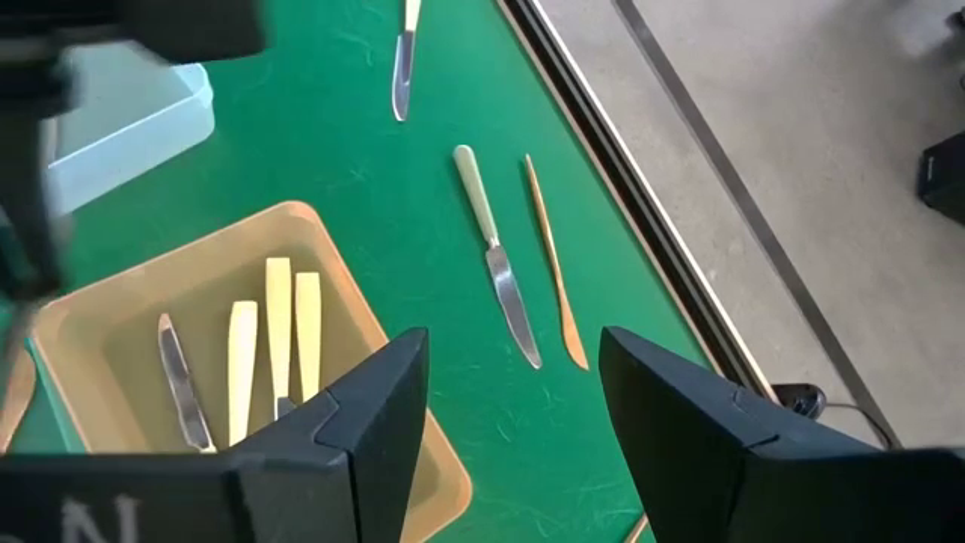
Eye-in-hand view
| axial distance tip to the cream-handled knife | 13 in. |
